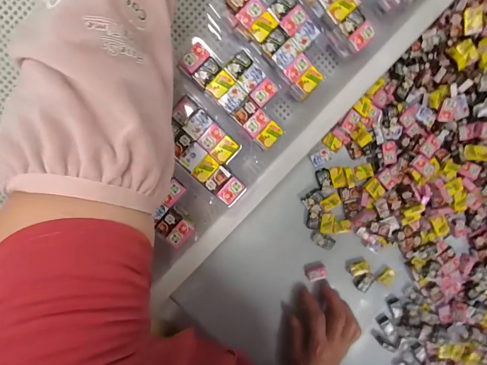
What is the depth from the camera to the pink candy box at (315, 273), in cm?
40.5
